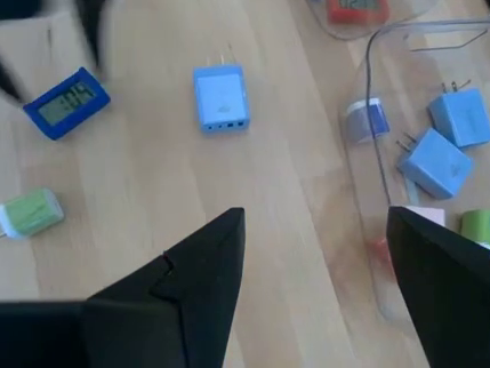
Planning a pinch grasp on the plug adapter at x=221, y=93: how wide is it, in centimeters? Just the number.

4.5

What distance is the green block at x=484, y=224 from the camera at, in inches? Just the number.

13.3

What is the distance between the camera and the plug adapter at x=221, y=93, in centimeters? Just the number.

34.1

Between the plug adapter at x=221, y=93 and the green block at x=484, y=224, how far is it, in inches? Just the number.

10.6

